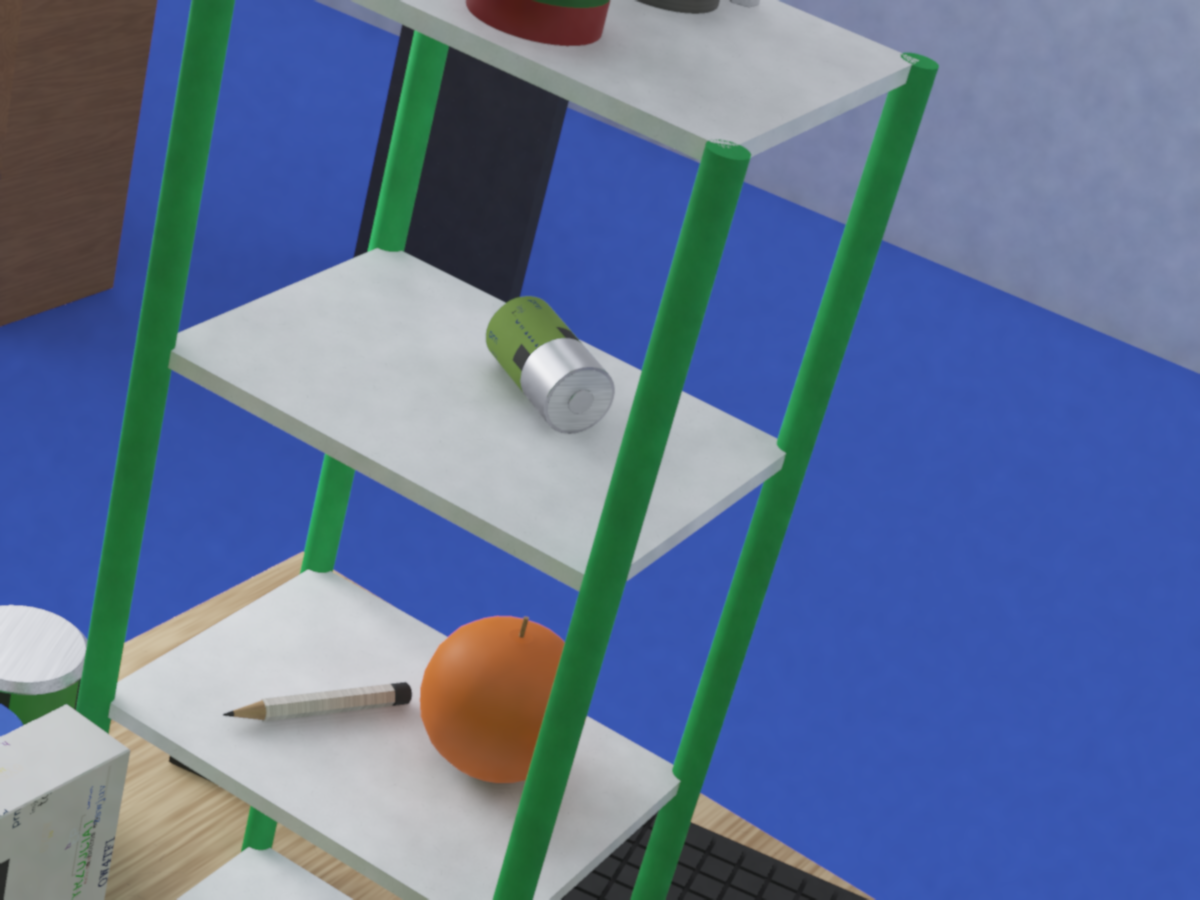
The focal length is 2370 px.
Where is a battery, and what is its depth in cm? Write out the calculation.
Pixel: (550, 365)
Edges: (519, 388), (579, 340)
Apparent size = √((579 − 519)² + (388 − 340)²) = 77 px
Real size ≈ 3.2 cm
Distance = focal length × real size / apparent size = 2370 × 3.2 / 77 = 98.5 cm
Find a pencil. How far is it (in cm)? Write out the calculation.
Pixel: (325, 702)
Edges: (223, 714), (411, 692)
Apparent size = √((411 − 223)² + (714 − 692)²) = 189 px
Real size ≈ 9.1 cm
Distance = focal length × real size / apparent size = 2370 × 9.1 / 189 = 114.1 cm
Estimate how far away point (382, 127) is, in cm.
359.3
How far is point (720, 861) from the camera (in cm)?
135.7
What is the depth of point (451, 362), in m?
1.029
